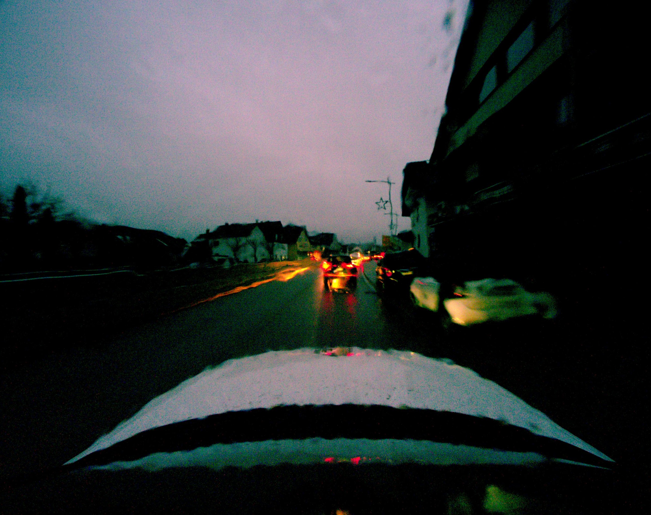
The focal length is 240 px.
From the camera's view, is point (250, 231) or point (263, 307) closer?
point (263, 307)

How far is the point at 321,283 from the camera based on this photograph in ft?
41.8

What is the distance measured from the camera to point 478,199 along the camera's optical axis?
884 centimetres

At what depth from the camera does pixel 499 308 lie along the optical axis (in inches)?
158

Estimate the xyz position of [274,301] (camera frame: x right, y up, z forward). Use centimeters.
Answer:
(-193, -156, 854)

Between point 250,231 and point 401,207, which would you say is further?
point 250,231

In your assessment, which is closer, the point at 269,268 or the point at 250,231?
the point at 269,268

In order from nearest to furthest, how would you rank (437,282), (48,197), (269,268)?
(437,282) → (269,268) → (48,197)

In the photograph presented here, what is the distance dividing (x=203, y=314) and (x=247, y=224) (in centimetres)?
5535

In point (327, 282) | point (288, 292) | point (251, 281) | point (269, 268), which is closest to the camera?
point (288, 292)

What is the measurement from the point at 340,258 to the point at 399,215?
24317 mm

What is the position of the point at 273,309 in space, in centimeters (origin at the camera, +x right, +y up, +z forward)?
(-167, -156, 722)

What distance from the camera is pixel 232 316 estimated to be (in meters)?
6.51

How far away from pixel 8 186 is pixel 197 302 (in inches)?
1010

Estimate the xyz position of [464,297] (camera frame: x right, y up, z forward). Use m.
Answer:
(2.28, -0.69, 4.14)

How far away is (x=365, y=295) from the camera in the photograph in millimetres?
9500

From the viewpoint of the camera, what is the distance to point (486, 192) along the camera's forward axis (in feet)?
27.5

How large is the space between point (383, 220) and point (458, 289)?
105 feet

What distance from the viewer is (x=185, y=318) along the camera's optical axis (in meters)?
6.18

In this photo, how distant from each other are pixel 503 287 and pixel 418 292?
202 centimetres

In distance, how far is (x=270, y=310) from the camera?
7038 millimetres

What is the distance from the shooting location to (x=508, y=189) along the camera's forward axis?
728cm

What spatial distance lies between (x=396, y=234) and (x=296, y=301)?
29.2 meters
